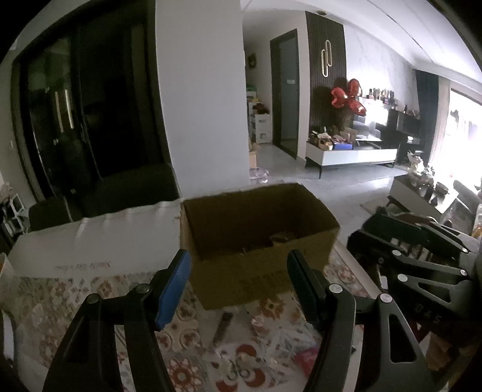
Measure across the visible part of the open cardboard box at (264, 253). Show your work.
Real size ≈ 20.4 cm
Edges: (253, 188), (272, 296)
Apparent size = sqrt((272 - 253)^2 + (296 - 188)^2) = 110 px
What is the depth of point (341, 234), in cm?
142.5
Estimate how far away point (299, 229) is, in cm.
38.0
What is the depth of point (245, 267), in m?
0.237
